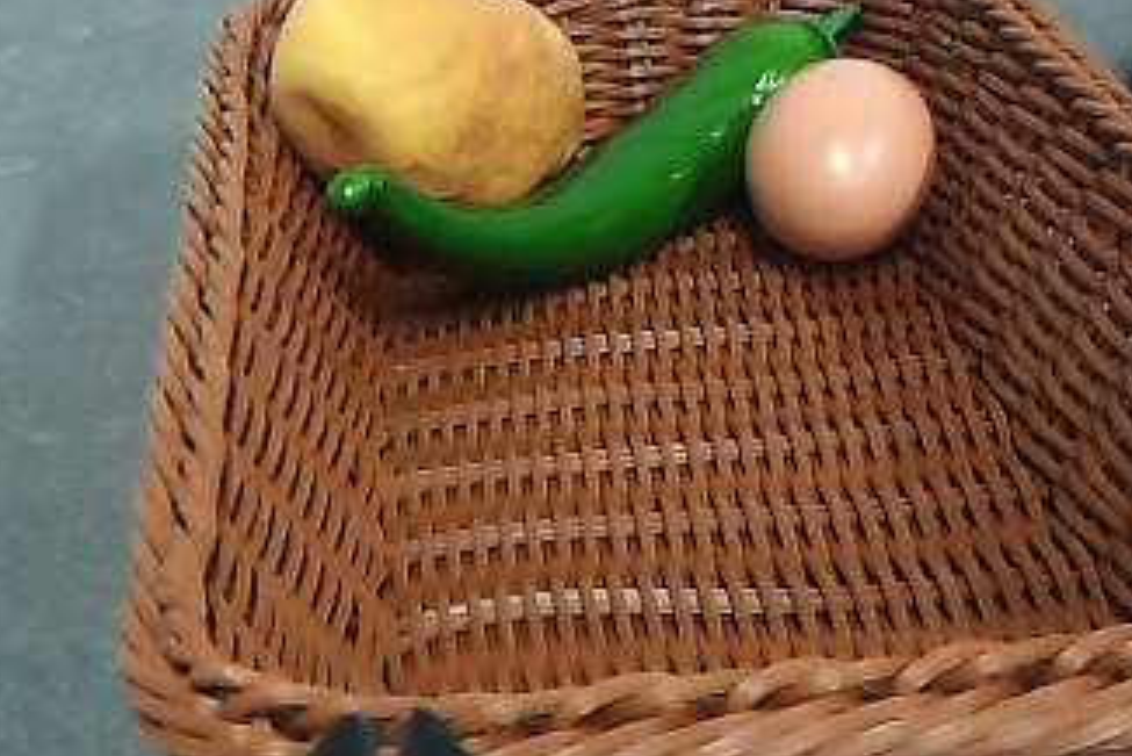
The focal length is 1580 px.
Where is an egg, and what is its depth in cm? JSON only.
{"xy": [837, 158], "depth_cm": 35.7}
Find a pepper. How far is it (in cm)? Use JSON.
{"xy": [667, 168], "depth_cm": 38.0}
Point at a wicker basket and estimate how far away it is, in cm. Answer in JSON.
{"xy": [1015, 531], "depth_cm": 29.7}
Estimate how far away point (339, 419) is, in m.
0.324
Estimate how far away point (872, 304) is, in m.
0.365
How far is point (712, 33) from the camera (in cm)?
43.0
